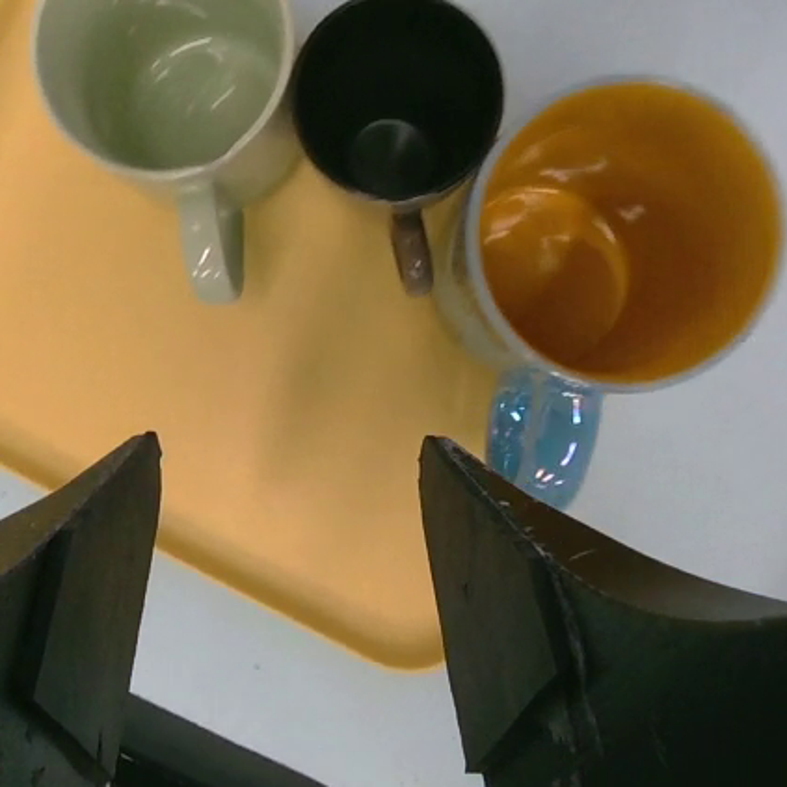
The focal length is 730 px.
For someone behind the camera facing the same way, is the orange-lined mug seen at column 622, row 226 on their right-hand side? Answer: yes
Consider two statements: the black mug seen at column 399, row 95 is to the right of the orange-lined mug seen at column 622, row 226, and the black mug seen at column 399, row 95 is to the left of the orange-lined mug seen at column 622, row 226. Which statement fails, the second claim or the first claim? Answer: the first claim
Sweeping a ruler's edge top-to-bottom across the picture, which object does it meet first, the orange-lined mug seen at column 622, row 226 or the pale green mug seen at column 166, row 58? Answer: the pale green mug
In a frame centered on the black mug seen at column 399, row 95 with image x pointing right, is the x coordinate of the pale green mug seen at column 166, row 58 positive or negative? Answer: negative
